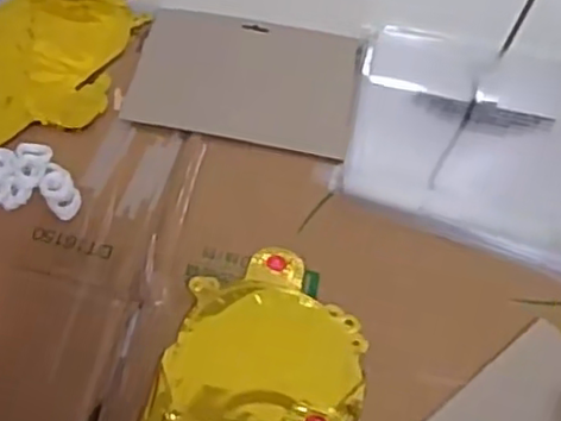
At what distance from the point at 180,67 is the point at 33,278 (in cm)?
32.5

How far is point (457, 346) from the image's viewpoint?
0.570 m

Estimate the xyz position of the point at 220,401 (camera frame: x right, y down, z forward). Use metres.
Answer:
(-0.042, 0.129, 0.495)

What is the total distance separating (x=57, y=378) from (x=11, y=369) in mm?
33

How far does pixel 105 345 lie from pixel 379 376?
19.3cm

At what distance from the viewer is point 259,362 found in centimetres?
51.9

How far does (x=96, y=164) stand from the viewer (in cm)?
60.7

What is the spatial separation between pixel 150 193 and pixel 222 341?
0.147 meters

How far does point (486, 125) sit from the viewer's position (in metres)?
0.721

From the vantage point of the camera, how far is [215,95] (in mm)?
788

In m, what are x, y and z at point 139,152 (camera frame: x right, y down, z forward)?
(-0.121, -0.049, 0.622)

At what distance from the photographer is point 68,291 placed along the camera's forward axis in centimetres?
52.6

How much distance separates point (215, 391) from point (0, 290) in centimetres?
17.4

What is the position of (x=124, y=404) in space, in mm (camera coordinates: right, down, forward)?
(-105, 131, 480)

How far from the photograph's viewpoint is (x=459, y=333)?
579 millimetres

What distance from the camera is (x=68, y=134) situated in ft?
2.040

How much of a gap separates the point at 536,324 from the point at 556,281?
43mm

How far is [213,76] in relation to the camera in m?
0.783
